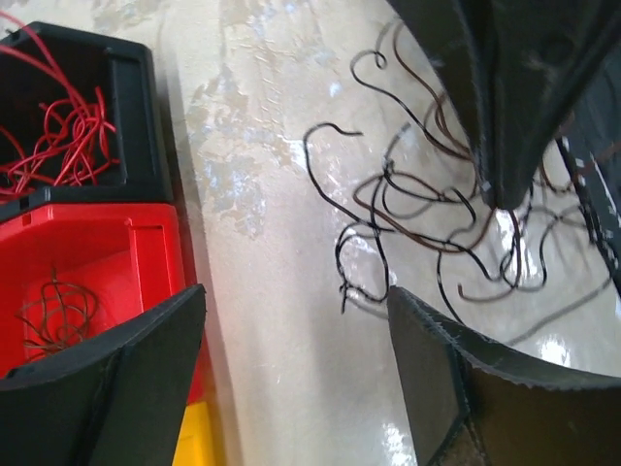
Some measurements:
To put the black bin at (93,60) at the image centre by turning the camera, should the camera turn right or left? left
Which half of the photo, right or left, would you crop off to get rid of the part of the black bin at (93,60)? left
